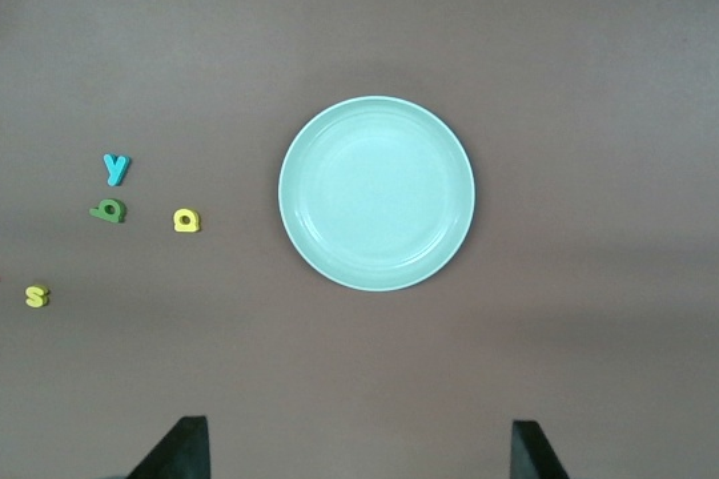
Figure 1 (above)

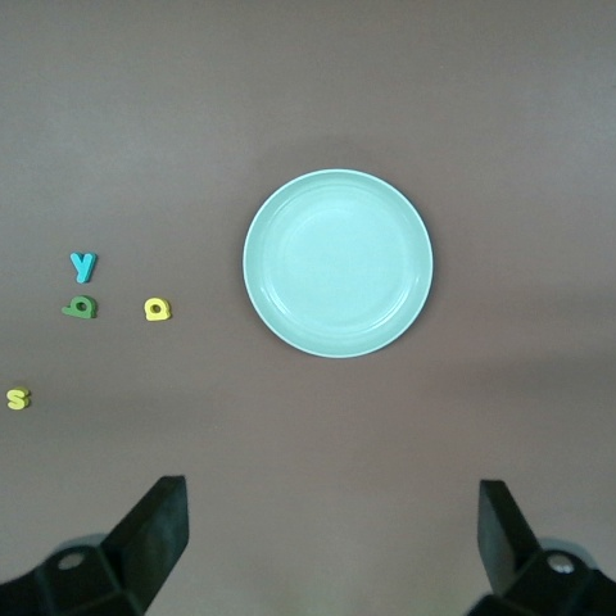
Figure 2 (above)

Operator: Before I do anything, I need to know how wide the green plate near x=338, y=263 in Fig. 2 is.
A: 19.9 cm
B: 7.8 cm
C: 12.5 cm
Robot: A
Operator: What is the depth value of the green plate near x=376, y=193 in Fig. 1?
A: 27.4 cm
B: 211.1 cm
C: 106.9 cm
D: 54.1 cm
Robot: D
